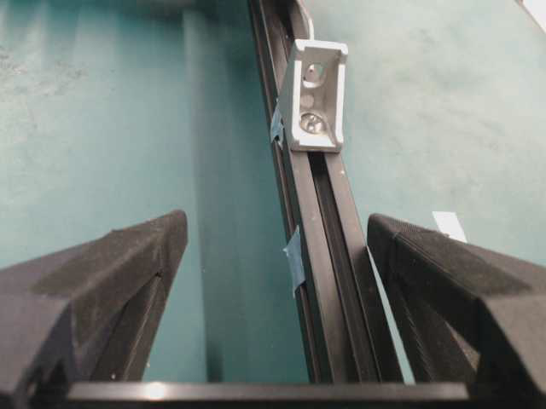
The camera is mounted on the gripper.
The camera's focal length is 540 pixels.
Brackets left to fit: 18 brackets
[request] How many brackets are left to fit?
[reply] 18 brackets
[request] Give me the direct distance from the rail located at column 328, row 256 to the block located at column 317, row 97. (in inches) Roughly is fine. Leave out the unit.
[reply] 3
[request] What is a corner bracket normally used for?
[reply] Joining parts at a right angle
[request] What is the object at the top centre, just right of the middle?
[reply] A light metal corner bracket
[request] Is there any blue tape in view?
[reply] Yes, there are small pieces of blue tape in view.
